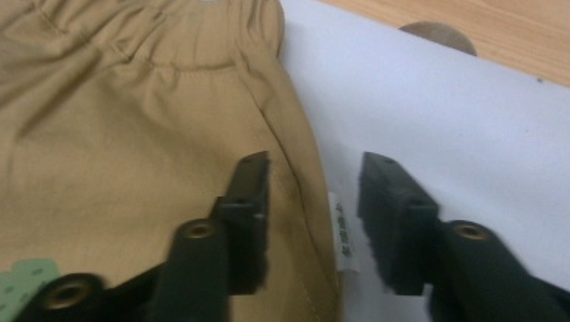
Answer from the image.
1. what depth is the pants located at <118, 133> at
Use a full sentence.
From where the picture was taken, the pants located at <118, 133> are about 0.14 m away.
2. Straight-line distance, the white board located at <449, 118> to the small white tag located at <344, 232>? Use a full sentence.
distance from the white board located at <449, 118> to the small white tag located at <344, 232> is roughly 0.07 m
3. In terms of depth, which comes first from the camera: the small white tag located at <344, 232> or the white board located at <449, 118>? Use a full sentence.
Of the small white tag located at <344, 232> and the white board located at <449, 118>, the camera is closer to the small white tag.
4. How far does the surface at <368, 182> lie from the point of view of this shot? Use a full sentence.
Judging by eye, the surface at <368, 182> is 0.09 m from the camera.
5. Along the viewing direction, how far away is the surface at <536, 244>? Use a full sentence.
The distance between the lens and the surface at <536, 244> is 0.11 m.
